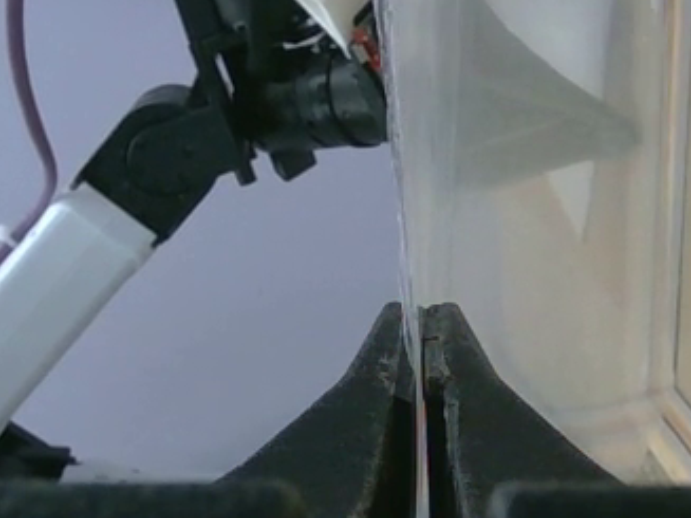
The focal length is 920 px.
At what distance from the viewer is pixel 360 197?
2.831ft

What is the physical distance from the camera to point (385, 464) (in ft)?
0.276

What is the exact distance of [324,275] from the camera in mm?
874

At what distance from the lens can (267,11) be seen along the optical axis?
467mm

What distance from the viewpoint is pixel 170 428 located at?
89.1cm

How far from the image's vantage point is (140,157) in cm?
48.4

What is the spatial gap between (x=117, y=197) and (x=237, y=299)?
387 millimetres

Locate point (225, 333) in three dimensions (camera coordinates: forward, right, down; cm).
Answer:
(87.9, -11.0, 6.9)

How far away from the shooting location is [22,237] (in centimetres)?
51.5

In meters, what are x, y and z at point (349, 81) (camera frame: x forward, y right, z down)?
(0.449, 0.003, -0.087)

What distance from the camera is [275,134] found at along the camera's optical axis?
0.492m

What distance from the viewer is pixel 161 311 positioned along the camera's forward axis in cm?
87.2

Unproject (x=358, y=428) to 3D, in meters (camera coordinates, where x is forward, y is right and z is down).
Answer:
(0.093, 0.002, 0.017)

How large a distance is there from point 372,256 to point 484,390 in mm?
771
